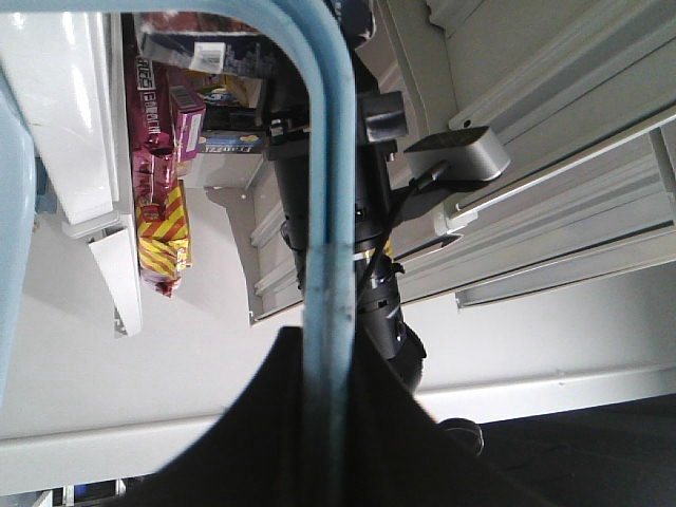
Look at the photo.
Input: how far the surface at (229, 424) from the surface at (462, 36)
Answer in a sentence.
Output: The vector from the surface at (229, 424) to the surface at (462, 36) has a length of 44.8 cm.
Input: Tell me the distance between the camera and the surface at (229, 424). Answer in a sentence.
Output: The camera sees the surface at (229, 424) at a depth of 7.6 cm.
Input: How far away does the surface at (352, 97) sit from the point where this was shot? Answer in a sentence.
Output: Looking through the camera, the surface at (352, 97) is about 9.6 cm away.
Input: Tell me how far into the scene the surface at (182, 345) sits, measured from the camera. Answer in a sentence.
Output: The z-distance from the camera to the surface at (182, 345) is 132.8 cm.
Input: Range to the surface at (462, 36)? Answer in a sentence.
Output: Relative to the camera, the surface at (462, 36) sits at a depth of 45.7 cm.
Input: Distance to the surface at (270, 131) exceeds distance to the surface at (316, 244) by how much? Answer in a sentence.
Output: The camera's distance to the surface at (270, 131) is greater than its distance to the surface at (316, 244) by 23.0 cm.
Input: How far off is the surface at (352, 97) from the surface at (316, 244)? Answer in a sentence.
Output: The distance of the surface at (316, 244) from the surface at (352, 97) is about 2.8 cm.
